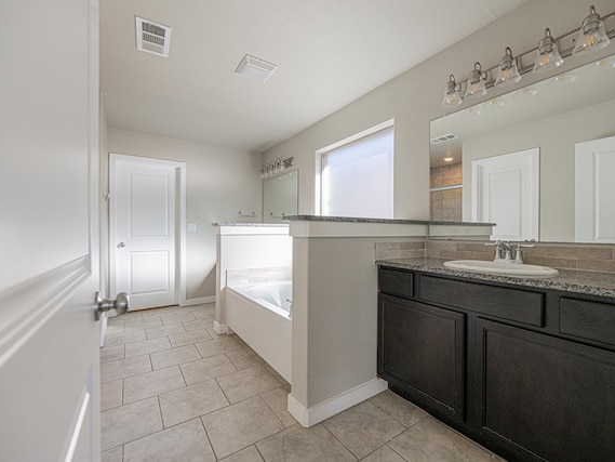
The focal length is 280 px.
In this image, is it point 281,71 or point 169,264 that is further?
point 169,264

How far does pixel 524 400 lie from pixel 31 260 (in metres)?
1.70

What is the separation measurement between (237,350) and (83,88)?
2.44 meters

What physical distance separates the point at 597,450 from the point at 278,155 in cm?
405

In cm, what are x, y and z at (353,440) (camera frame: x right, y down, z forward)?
(24, 110, 147)

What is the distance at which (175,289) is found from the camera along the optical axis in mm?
4055

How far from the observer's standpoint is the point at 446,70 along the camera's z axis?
204 centimetres

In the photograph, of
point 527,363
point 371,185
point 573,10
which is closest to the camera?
point 527,363

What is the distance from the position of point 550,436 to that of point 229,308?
2.45m

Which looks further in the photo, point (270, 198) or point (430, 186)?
point (270, 198)

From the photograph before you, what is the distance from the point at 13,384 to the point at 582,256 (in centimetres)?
210

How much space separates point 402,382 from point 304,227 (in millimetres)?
1127

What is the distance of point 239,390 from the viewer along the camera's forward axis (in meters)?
1.92

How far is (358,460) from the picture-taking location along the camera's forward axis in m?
1.34

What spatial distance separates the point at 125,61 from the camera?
223cm

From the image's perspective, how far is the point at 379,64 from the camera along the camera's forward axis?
2224mm

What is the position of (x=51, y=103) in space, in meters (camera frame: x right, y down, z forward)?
(-0.32, -0.16, 0.35)

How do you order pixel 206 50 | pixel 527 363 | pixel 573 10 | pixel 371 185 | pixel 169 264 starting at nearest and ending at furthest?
pixel 527 363, pixel 573 10, pixel 206 50, pixel 371 185, pixel 169 264

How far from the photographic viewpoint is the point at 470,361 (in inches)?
55.2

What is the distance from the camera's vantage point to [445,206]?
81.4 inches

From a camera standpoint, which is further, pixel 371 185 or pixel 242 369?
pixel 371 185

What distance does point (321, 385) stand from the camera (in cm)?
164

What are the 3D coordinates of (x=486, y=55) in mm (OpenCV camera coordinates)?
(1179, -1151, 1835)
